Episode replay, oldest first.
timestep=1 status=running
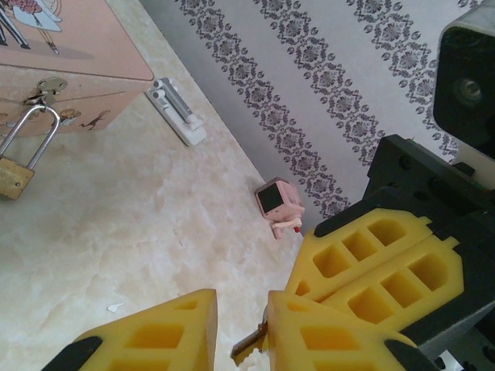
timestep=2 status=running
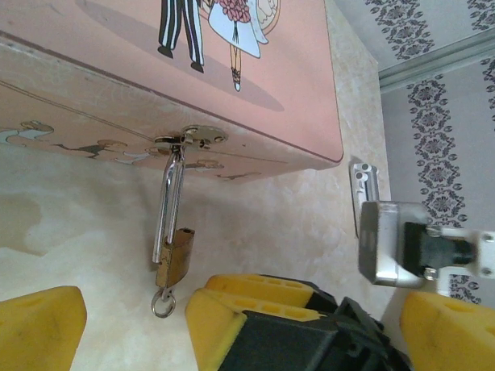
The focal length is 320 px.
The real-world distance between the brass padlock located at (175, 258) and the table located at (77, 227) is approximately 0.05 metres.
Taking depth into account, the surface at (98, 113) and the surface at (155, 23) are 0.04 metres apart.
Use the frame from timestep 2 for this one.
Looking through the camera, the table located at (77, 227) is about 0.16 metres away.
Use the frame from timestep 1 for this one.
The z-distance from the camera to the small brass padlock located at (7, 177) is 0.22 metres.
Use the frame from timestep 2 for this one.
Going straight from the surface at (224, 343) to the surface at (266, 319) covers 0.02 metres.
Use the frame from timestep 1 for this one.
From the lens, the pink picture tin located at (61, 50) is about 0.23 metres away.
